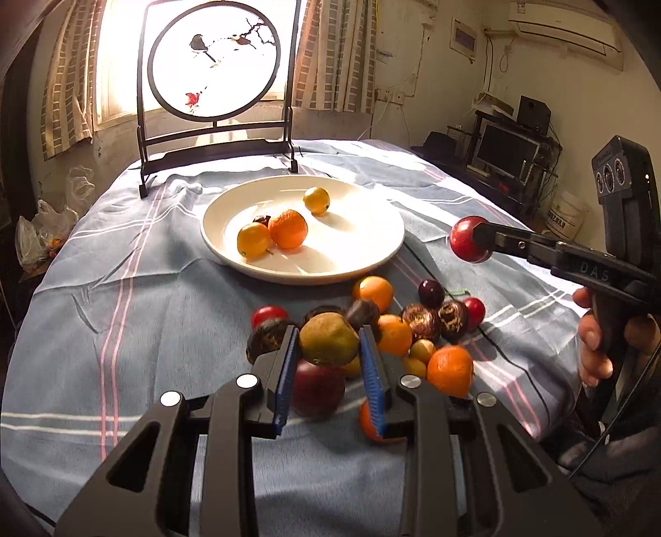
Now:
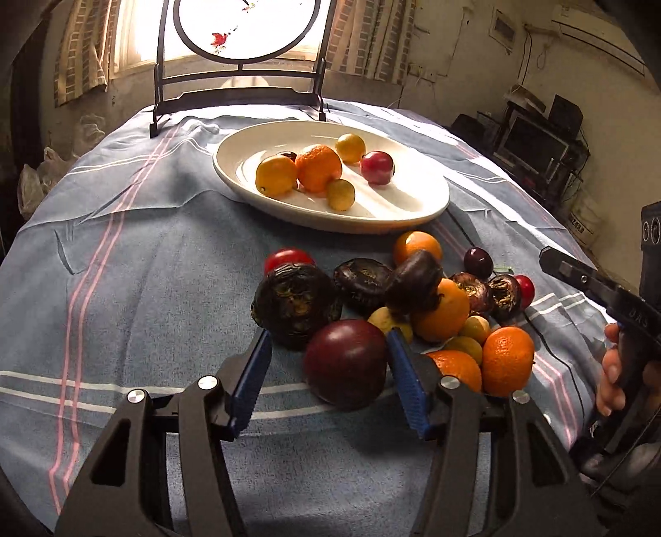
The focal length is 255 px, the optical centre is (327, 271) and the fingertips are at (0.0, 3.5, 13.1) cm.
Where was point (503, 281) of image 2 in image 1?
[450, 307]
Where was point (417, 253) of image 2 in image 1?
[357, 302]
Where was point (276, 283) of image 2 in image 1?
[263, 334]
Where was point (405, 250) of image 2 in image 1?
[359, 294]
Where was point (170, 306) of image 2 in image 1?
[183, 355]
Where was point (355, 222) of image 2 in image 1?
[318, 278]
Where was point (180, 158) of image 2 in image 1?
[172, 225]
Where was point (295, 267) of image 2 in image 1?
[275, 321]
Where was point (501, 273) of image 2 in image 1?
[454, 297]
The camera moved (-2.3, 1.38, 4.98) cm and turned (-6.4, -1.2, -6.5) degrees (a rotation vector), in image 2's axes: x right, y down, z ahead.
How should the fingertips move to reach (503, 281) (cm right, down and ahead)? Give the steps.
Match in image 1: (450, 307)
Lens distortion: too large to triangulate
Estimated depth ≈ 16.6 cm
Right of the camera ≈ 13.9 cm
Down from the camera ≈ 0.8 cm
From the fingertips = (right, down, depth) - fingertips = (13.9, 0.8, 16.6) - (0.0, 3.5, 13.1) = (13.9, -2.7, 3.5) cm
Would closing now pinch that exact spot? no
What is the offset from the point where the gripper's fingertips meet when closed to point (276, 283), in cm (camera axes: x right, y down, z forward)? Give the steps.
Match in image 1: (263, 334)
Lens distortion: too large to triangulate
Estimated depth ≈ 11.9 cm
Right of the camera = (x - centre x) * depth / focal length = (276 - 327) * 11.9 / 255 = -2.4 cm
Down from the camera = (y - centre y) * depth / focal length = (283 - 271) * 11.9 / 255 = 0.6 cm
From the fingertips = (right, down, depth) - fingertips = (-2.4, 0.6, 11.9) - (0.0, 3.5, 13.1) = (-2.4, -2.9, -1.2) cm
Would closing now pinch that exact spot? no
